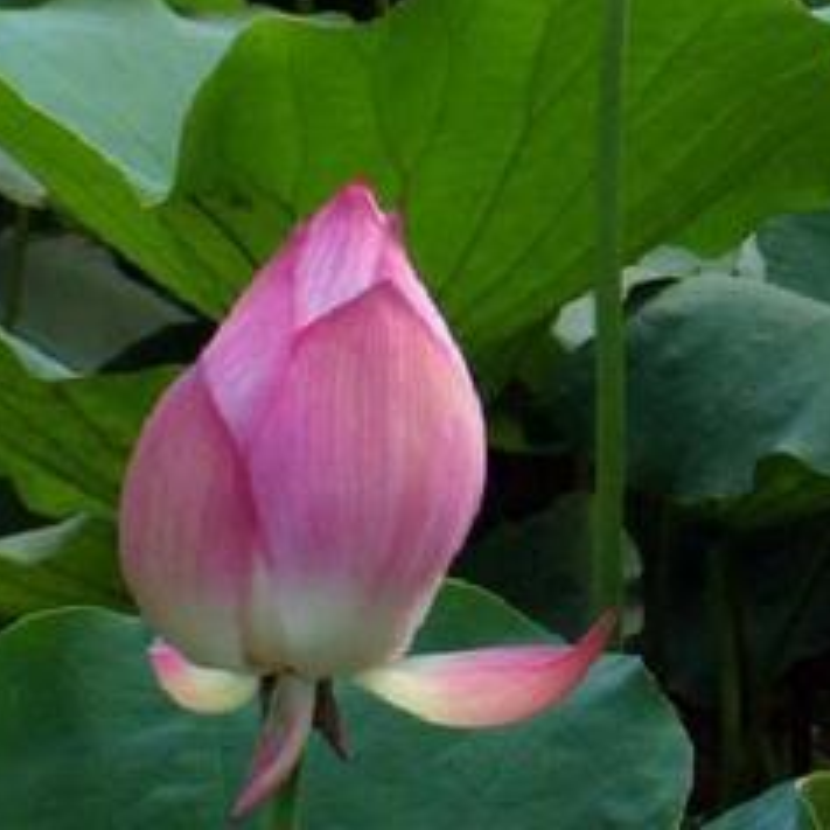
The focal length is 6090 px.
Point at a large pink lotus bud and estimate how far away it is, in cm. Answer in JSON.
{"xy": [316, 499], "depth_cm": 136.4}
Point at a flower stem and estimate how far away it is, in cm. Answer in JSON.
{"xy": [611, 208], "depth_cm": 179.5}
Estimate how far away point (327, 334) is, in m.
1.362
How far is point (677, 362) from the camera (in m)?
2.052
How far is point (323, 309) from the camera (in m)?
1.368
